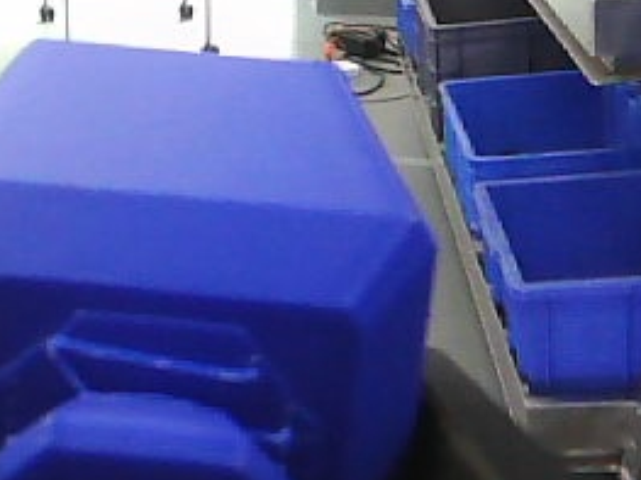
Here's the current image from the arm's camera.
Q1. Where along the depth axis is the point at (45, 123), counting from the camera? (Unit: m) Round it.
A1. About 0.11 meters from the camera.

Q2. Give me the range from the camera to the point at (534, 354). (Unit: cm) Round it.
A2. I'd estimate 166 centimeters.

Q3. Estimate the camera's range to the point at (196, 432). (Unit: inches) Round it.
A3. Roughly 4 inches from the viewpoint.

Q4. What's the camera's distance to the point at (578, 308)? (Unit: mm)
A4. About 1627 millimeters from the camera.

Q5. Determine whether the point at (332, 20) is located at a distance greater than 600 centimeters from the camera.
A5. no

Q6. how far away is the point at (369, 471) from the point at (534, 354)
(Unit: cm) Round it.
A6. Roughly 158 centimeters in a straight line.

